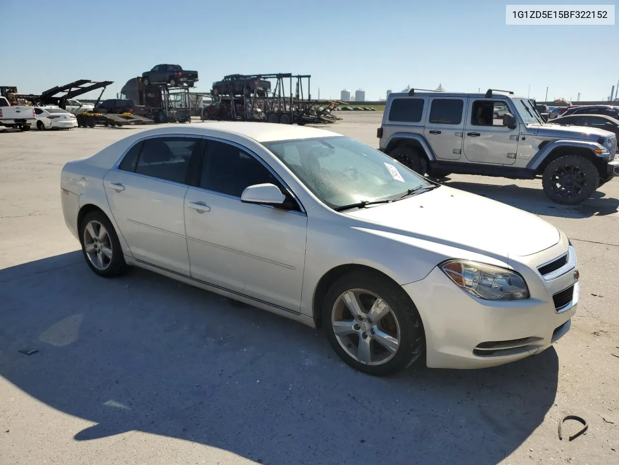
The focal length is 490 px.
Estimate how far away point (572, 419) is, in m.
2.798
